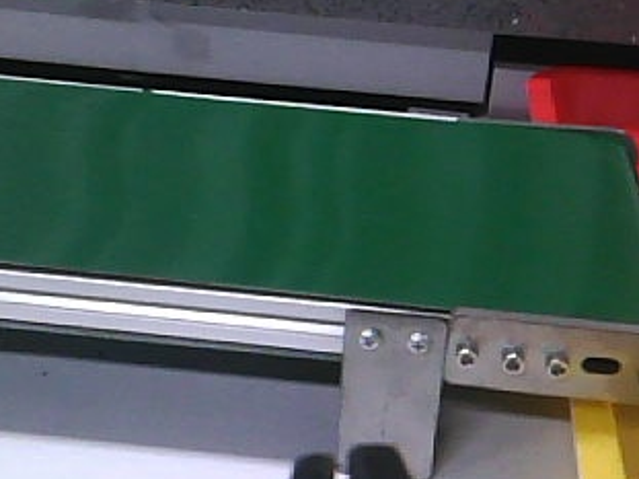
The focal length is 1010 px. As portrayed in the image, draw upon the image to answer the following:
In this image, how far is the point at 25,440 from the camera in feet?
1.200

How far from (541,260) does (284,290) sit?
3.60 inches

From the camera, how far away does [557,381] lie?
1.053 ft

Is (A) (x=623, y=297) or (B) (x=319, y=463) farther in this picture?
(A) (x=623, y=297)

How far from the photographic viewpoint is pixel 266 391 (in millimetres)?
394

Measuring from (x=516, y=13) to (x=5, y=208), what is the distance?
338 mm

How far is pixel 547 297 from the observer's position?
329 millimetres

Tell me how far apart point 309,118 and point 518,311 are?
6.29 inches

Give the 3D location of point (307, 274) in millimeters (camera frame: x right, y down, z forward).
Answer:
(-4, 12, 337)

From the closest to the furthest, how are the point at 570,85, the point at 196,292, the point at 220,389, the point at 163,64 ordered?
1. the point at 196,292
2. the point at 220,389
3. the point at 570,85
4. the point at 163,64

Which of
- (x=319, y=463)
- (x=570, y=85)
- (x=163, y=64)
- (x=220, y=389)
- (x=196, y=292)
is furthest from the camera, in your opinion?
(x=163, y=64)

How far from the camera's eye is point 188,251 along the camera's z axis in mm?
345

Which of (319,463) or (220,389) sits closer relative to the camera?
(319,463)

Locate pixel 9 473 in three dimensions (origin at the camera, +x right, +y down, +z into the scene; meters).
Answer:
(-0.107, 0.081, 0.351)

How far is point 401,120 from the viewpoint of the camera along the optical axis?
447mm

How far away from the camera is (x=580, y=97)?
2.008 feet

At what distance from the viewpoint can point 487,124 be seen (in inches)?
17.65

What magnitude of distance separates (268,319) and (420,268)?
0.055m

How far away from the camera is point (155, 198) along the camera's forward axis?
377mm

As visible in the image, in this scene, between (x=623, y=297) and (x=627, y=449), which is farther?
(x=627, y=449)

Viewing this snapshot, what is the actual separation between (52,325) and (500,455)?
165 mm

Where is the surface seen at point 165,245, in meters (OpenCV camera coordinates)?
(-0.053, 0.002, 0.349)

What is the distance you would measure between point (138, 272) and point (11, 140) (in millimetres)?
114
